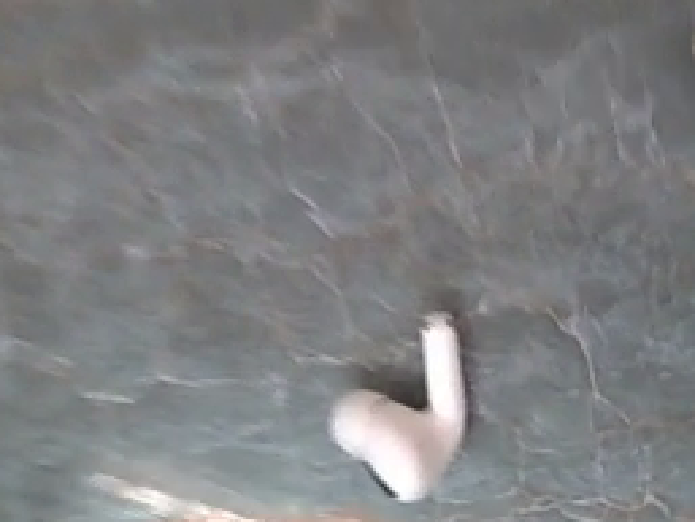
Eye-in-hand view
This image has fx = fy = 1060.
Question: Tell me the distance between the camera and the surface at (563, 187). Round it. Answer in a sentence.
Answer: That's 18 cm.

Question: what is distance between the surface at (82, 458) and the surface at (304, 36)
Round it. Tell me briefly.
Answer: Around 10 cm, point to point.

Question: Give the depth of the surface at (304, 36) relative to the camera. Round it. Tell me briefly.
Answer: Roughly 19 cm.

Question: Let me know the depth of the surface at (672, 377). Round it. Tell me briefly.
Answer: 18 cm or so.

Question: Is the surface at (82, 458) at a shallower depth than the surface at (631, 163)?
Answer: No

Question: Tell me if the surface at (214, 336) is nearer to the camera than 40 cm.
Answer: Yes

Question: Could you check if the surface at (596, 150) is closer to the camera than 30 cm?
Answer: Yes

